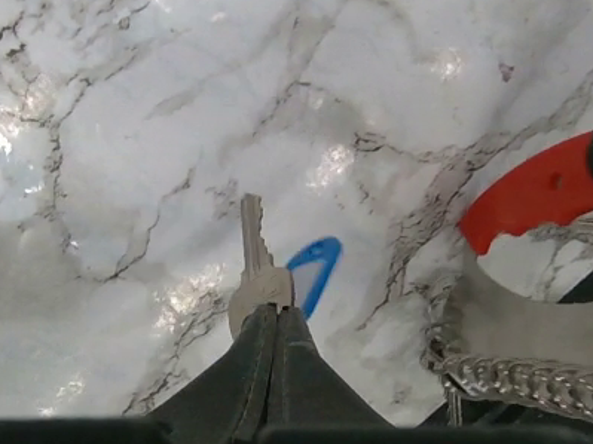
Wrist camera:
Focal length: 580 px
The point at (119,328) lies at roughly 23 centimeters from the camera.
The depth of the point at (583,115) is 26 centimeters.
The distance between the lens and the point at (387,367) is 26 centimeters.
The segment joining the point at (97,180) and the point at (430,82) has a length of 14 centimeters.
